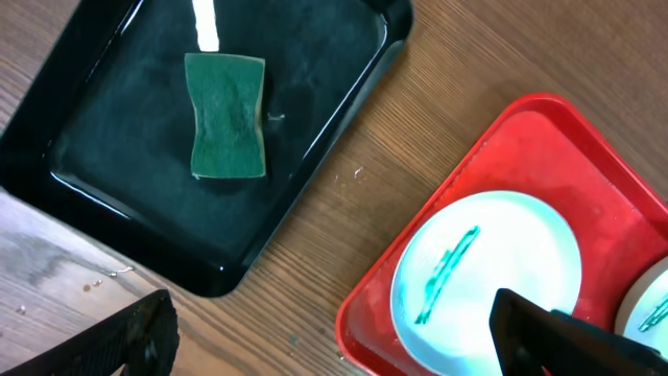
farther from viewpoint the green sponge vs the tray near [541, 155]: the tray
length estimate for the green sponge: 8.7 cm
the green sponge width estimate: 4.5 cm
